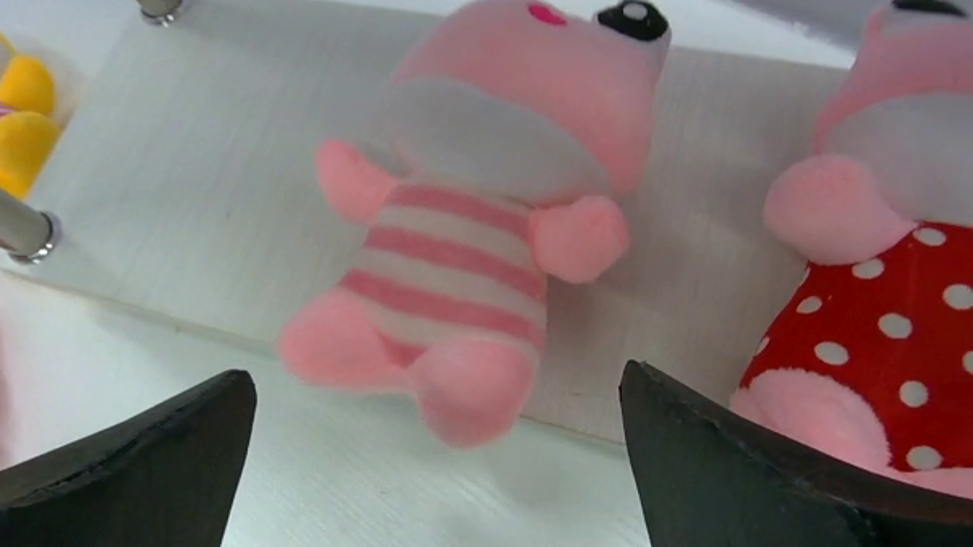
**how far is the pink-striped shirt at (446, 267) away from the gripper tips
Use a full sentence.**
The pink-striped shirt at (446, 267) lies roughly 7.4 cm from the fingertips.

